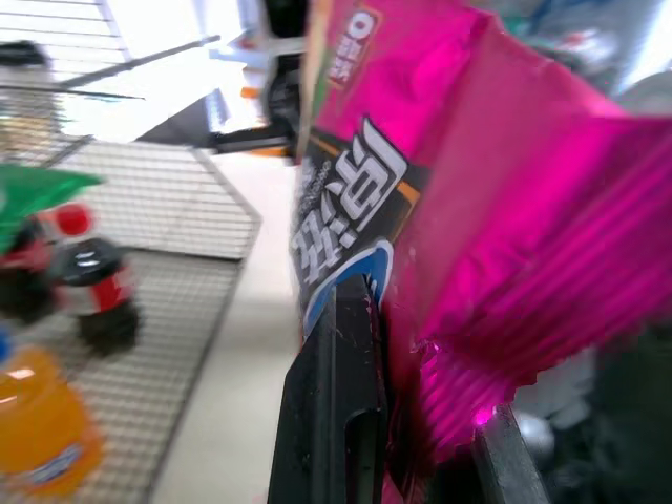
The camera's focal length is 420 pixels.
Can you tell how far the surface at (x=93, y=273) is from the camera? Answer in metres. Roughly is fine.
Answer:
around 0.34 metres
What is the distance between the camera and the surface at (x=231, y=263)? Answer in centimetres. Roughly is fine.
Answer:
around 52 centimetres
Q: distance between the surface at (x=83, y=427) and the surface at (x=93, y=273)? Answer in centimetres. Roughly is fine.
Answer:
around 12 centimetres
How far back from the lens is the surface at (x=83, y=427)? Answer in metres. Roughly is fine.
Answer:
around 0.28 metres
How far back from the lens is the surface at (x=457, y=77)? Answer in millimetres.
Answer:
around 74 millimetres
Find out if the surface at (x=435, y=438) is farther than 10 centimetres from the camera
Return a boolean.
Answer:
false
